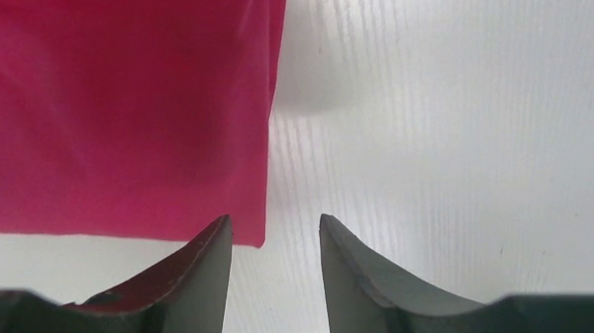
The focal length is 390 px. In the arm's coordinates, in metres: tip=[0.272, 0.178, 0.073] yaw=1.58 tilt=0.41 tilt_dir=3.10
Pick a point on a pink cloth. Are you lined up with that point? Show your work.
Pink cloth: pixel (120, 54)
Where the gripper would land: (273, 159)
Offset right in the picture ~ -0.058 m
Offset up in the picture ~ 0.060 m
Picture right, in the arm's axes = (cos(yaw), sin(yaw)) = (cos(1.58), sin(1.58)) = (-0.009, 1.000)
Picture up, in the arm's axes = (-sin(yaw), cos(yaw)) = (-1.000, -0.009)
Move = offset right * picture right + offset up * picture up = -0.058 * (-0.009, 1.000) + 0.060 * (-1.000, -0.009) = (-0.059, -0.059) m
New position = tip + move = (0.272, 0.178) + (-0.059, -0.059) = (0.213, 0.119) m
Length of the move = sqrt((-0.059)**2 + (-0.059)**2) = 0.083 m
Lined up (within 0.02 m)? 0.083 >= 0.02, so no
